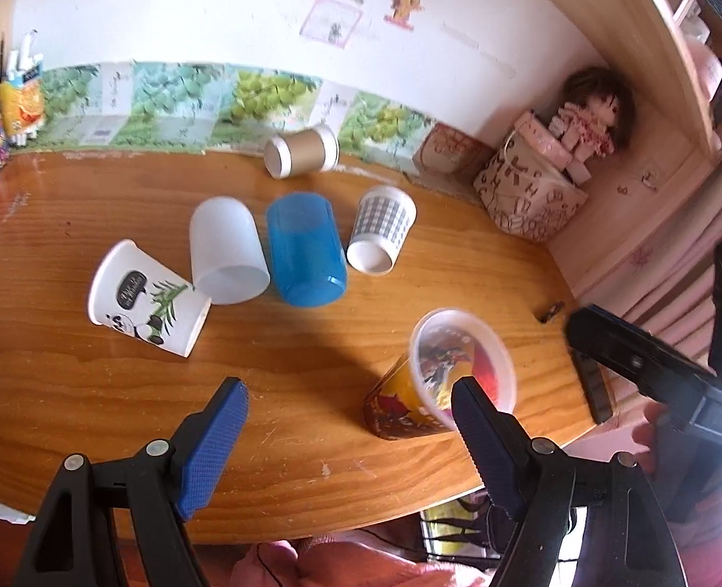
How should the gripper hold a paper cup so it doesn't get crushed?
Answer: Gently, with a light grip
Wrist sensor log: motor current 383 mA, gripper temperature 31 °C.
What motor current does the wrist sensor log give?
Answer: 383 mA
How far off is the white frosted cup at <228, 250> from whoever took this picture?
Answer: 241 millimeters
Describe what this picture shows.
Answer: A gripper with two black jaws is held over a wooden table with several paper and plastic cups on it, most of them lying on their sides, and a doll sits in the corner behind.
